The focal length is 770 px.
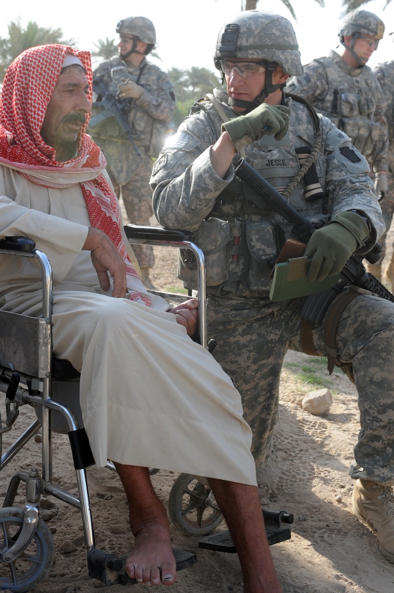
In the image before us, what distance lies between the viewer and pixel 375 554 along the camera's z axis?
2845 millimetres

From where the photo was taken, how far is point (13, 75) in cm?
273

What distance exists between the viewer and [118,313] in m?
2.22

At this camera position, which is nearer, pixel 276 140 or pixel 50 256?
pixel 50 256

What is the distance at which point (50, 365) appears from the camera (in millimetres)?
2259

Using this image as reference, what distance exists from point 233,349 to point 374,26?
434 cm

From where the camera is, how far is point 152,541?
216 cm

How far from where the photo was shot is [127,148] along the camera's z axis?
7.42 metres

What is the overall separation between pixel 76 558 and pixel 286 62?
205 centimetres

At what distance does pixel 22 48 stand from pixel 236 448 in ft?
66.1

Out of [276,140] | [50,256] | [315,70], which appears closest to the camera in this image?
[50,256]

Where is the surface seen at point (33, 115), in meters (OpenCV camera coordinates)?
(-0.58, -0.64, 2.67)

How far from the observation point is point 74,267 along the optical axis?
2.68 metres

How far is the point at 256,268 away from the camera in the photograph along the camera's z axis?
3112 millimetres

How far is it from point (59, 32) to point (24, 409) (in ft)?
61.0

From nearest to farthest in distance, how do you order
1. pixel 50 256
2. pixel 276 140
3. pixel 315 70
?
1. pixel 50 256
2. pixel 276 140
3. pixel 315 70

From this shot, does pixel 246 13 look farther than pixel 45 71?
Yes

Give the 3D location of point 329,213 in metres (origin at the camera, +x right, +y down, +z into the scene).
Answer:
(0.56, -0.35, 3.25)

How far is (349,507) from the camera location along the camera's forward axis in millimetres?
3185

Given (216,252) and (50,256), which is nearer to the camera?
(50,256)

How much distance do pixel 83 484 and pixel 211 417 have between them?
41cm

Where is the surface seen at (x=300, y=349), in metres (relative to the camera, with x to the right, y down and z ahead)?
(0.44, 0.22, 3.25)

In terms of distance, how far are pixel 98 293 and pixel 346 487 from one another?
4.82 feet
